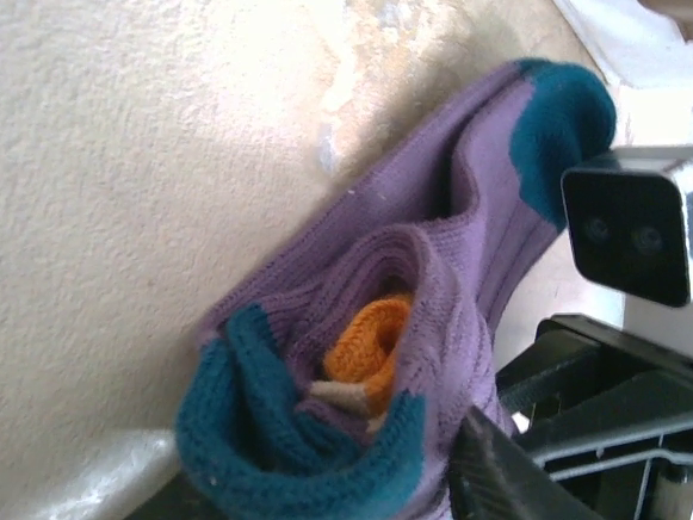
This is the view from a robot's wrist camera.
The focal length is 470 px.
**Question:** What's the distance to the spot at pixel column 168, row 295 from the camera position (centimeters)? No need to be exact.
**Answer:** around 8 centimeters

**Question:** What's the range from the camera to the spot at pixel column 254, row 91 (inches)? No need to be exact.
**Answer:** around 3 inches

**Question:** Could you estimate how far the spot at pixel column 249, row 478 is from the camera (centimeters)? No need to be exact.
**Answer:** around 6 centimeters

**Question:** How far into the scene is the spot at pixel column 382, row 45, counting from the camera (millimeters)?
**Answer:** around 113 millimeters

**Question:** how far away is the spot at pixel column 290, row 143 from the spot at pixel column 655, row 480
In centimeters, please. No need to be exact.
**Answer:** around 13 centimeters

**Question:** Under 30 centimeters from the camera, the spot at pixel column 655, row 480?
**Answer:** yes

